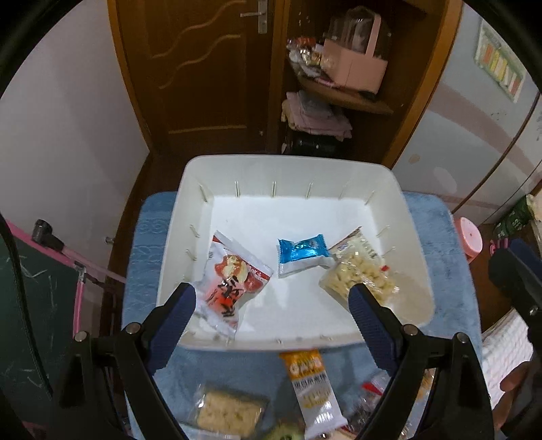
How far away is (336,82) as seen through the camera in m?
0.54

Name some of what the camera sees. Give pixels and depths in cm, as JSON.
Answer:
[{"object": "orange snack bar packet", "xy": [310, 386], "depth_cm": 18.7}, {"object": "red packet", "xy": [234, 284], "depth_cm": 22.5}, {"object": "blue worktop", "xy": [444, 257], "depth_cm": 30.4}, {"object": "white bin", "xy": [288, 166], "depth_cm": 29.1}]

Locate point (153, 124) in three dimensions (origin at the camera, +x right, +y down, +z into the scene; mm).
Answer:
(-750, -687, 1077)

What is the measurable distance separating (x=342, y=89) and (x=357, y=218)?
501mm

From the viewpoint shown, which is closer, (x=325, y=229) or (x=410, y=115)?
(x=325, y=229)

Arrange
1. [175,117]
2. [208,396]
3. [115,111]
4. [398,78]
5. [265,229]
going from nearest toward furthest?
[208,396] → [265,229] → [398,78] → [115,111] → [175,117]

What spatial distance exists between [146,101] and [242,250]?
1.25 meters

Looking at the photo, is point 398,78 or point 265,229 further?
point 398,78

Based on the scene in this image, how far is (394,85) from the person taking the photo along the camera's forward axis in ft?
1.49

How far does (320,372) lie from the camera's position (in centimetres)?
19.8

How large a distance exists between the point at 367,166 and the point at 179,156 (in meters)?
1.37

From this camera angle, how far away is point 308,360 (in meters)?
0.21

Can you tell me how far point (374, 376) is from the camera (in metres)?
0.21

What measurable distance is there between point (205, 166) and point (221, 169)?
0.94 inches

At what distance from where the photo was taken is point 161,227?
0.31 meters

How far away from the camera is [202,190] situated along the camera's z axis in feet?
1.02

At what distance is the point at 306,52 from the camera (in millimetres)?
630

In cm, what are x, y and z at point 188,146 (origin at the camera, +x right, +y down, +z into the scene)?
(-55.2, -57.2, 128.1)
